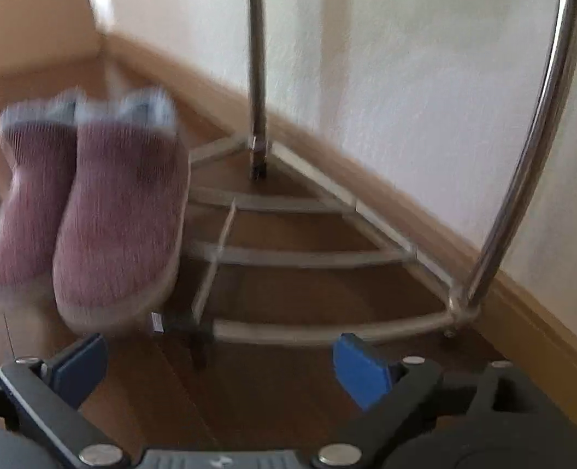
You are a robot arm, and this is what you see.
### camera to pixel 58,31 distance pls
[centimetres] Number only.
99

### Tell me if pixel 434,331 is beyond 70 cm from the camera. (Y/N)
N

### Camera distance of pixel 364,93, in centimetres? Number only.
44

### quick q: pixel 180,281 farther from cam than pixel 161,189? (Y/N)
Y

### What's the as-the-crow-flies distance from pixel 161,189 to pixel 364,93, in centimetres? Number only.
25

